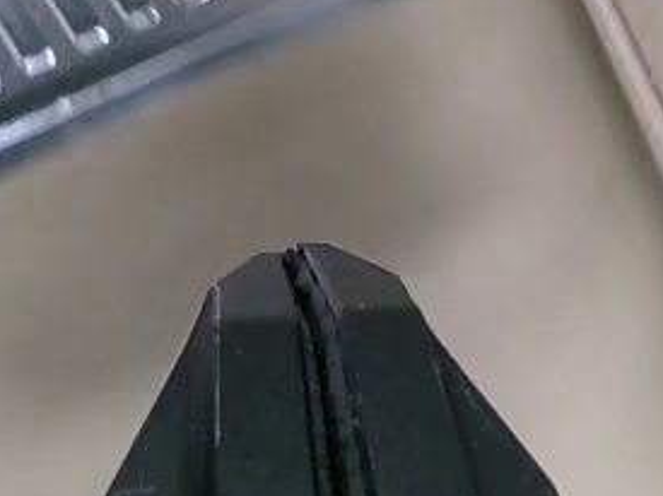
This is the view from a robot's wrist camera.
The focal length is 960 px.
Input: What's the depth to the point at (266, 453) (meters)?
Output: The depth is 0.066 meters.
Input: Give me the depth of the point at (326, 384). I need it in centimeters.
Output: It's 7.3 centimeters away.
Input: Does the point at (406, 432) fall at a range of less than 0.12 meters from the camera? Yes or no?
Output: Yes.
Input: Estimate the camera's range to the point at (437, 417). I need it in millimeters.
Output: It's 70 millimeters away.
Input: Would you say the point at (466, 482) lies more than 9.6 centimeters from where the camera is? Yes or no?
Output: No.
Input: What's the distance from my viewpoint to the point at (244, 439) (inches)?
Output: About 2.6 inches.
